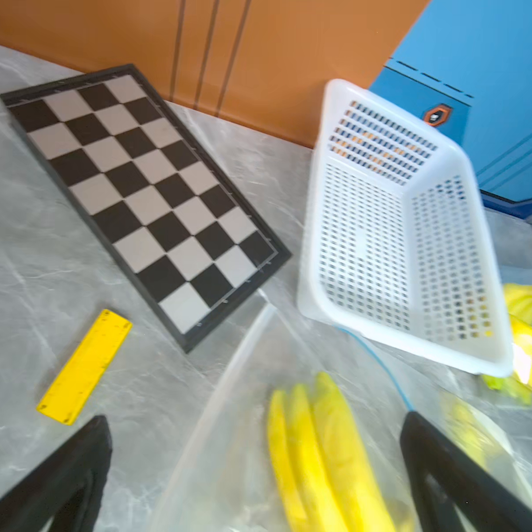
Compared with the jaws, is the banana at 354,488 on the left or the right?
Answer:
right
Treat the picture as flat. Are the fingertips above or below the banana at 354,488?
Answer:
above
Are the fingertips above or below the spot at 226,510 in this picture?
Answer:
above
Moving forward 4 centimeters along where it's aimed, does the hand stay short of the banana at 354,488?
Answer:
yes
